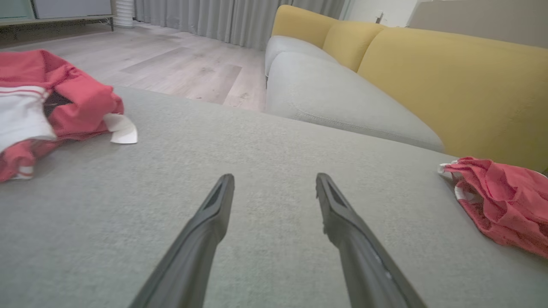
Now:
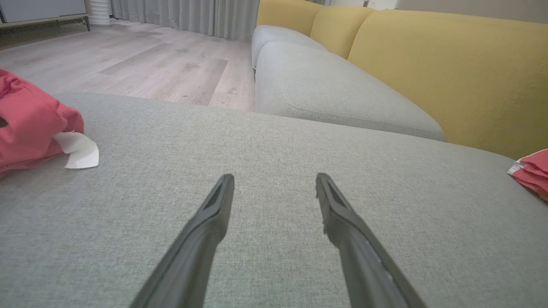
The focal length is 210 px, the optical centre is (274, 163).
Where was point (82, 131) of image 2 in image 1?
[123, 114]
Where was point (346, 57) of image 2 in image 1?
[356, 70]
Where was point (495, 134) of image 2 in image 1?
[493, 150]
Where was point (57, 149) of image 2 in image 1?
[103, 127]
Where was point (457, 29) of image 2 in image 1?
[462, 49]
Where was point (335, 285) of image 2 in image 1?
[324, 246]
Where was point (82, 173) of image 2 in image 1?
[125, 147]
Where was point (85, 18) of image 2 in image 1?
[110, 18]
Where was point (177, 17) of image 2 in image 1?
[196, 23]
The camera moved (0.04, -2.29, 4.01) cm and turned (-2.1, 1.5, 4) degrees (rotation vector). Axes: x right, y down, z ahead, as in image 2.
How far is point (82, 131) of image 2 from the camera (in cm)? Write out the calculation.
Same point in image 1: (123, 114)
Lens distortion: too large to triangulate
Estimated depth: about 22.0 cm
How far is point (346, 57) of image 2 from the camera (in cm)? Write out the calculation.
Same point in image 1: (356, 70)
Lens distortion: small
Corrected for the turn = (356, 70) rotated by (2.1, -1.5, -4) degrees = (344, 56)
Disparity in x = 344 - 346 = -2 px, too small to triangulate
Estimated depth: about 151.4 cm
